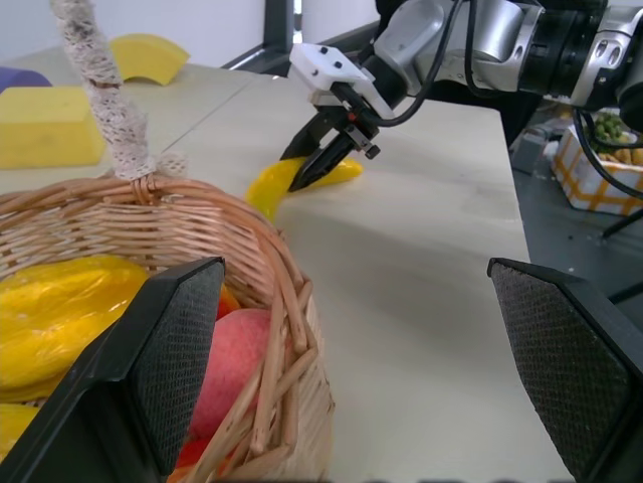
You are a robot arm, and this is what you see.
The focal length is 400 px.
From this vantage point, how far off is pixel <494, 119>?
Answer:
Pixel <494, 119> sits about 604 millimeters away.
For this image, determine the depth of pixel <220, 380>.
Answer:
173 millimeters or so.
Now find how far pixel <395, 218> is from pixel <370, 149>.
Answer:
Close to 75 millimeters.
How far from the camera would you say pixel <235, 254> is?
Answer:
It's roughly 225 millimeters from the lens.
